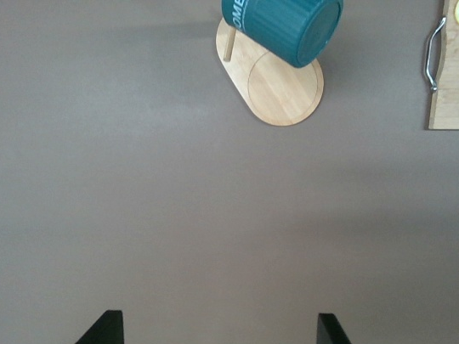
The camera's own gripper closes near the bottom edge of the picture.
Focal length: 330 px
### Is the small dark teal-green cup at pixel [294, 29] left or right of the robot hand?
Right.

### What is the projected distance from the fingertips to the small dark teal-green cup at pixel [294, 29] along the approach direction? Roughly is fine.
15 centimeters.

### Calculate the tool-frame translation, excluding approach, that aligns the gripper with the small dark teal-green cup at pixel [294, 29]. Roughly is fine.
Right 6 centimeters, then up 21 centimeters.

